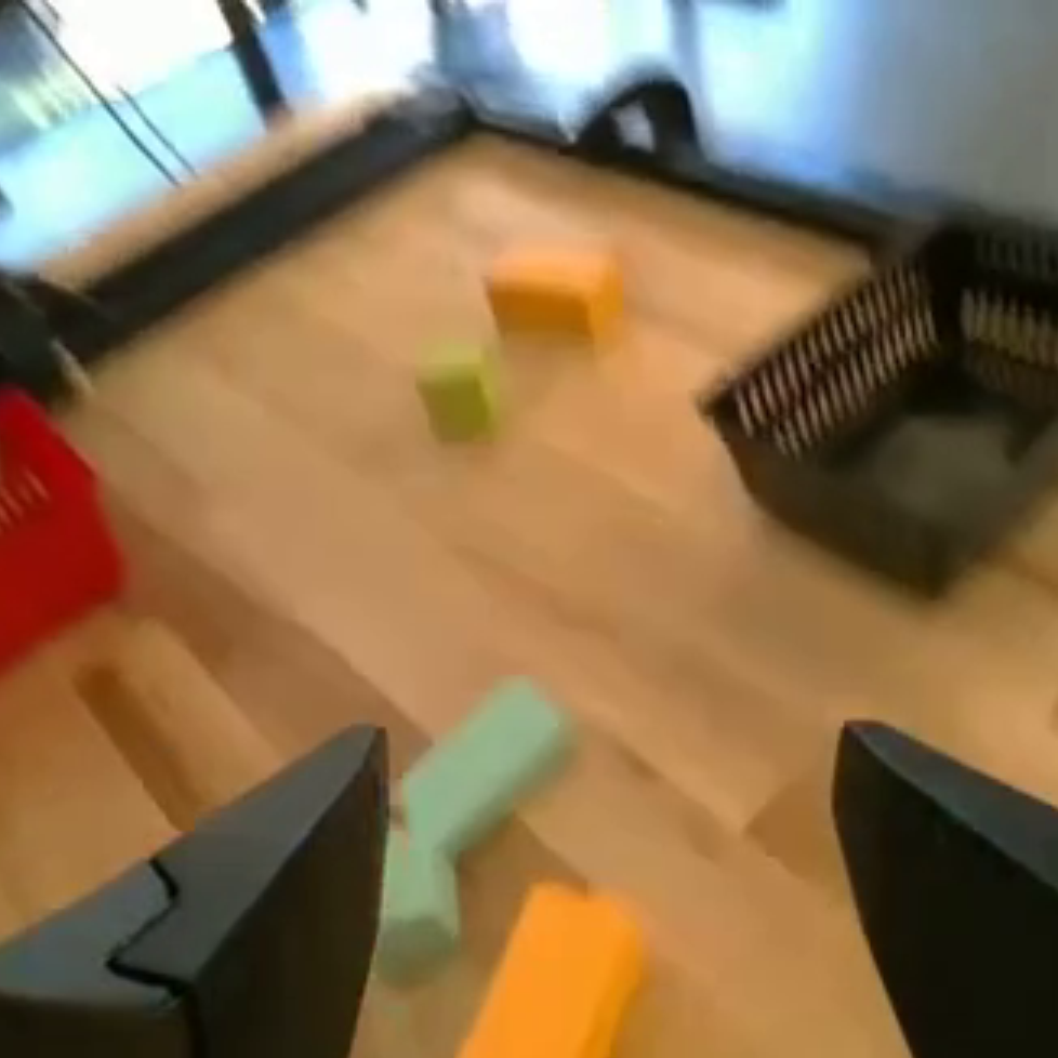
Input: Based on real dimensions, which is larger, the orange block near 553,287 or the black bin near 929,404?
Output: black bin
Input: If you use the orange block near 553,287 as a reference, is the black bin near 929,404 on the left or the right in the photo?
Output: right
